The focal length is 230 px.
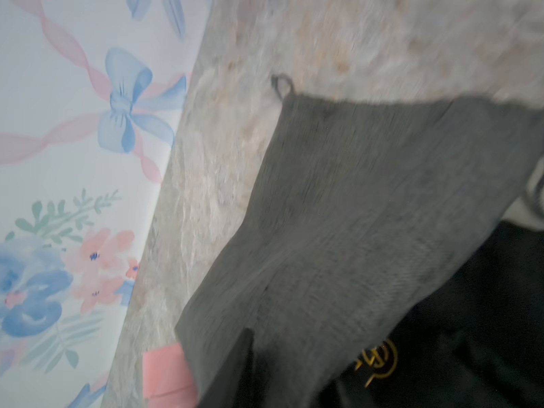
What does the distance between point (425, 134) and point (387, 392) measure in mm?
167

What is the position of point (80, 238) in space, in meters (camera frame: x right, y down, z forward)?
(-0.310, 0.053, 0.392)

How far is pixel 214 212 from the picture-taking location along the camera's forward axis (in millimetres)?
310

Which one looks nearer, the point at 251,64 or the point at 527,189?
the point at 527,189

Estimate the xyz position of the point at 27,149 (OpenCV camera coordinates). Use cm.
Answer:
(-32.7, -6.8, 33.0)

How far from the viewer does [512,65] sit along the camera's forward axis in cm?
13.5

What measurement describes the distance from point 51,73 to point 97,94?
0.161 feet

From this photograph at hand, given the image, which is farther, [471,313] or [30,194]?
[30,194]

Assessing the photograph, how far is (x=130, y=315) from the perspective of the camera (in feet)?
1.380

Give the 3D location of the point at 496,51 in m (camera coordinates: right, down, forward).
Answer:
(0.148, -0.094, 0.142)

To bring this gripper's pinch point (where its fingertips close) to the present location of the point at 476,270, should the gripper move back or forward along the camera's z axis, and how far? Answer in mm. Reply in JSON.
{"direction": "forward", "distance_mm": 33}

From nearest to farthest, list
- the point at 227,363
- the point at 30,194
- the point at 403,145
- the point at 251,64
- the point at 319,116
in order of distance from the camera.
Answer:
1. the point at 227,363
2. the point at 403,145
3. the point at 319,116
4. the point at 251,64
5. the point at 30,194

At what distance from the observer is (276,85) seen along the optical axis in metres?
0.269

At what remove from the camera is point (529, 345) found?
10.9cm

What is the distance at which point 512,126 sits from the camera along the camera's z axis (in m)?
0.128

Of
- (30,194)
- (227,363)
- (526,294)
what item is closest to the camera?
(227,363)

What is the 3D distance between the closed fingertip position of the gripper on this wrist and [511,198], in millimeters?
145

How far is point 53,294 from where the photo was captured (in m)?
0.386

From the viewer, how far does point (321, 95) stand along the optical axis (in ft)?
0.742

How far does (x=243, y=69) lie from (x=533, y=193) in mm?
319

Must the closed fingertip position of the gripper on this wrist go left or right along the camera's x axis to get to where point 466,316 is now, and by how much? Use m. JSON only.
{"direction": "right", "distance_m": 0.109}

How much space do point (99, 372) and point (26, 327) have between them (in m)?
0.165

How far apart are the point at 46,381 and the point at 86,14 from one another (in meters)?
0.552

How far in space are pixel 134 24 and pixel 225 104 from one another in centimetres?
19.7

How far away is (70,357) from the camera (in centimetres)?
42.5

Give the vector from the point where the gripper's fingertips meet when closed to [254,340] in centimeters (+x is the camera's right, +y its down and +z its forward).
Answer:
(-1.4, 0.5, 0.7)

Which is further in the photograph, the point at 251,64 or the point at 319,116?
the point at 251,64
